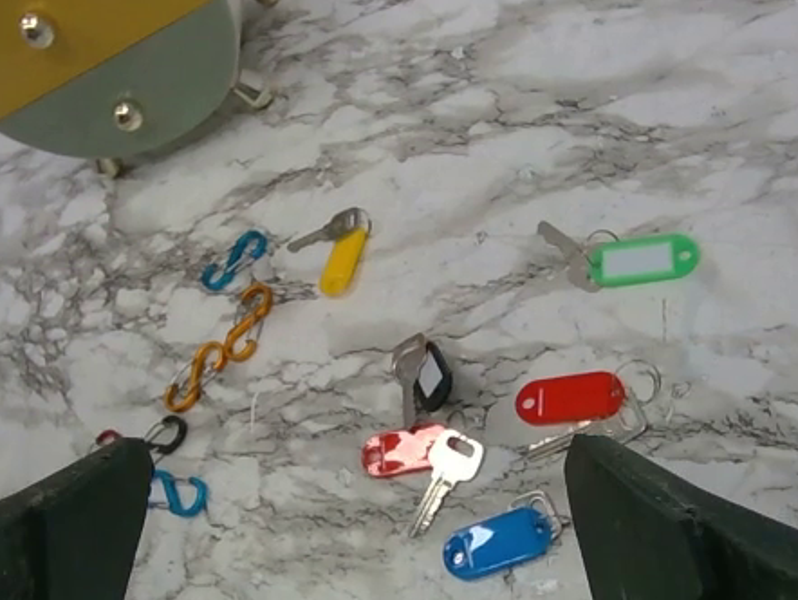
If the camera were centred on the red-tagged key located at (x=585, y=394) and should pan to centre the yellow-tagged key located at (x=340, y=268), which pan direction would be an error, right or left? right
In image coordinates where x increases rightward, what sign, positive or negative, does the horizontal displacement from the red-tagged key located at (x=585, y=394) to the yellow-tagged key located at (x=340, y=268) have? negative
